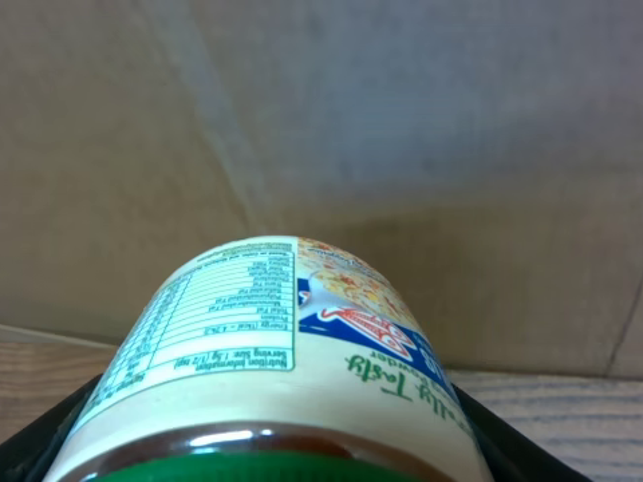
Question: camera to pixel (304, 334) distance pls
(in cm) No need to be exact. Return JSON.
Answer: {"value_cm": 7}

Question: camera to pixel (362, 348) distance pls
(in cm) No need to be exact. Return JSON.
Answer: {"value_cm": 7}

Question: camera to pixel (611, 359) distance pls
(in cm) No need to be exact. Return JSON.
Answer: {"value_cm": 21}

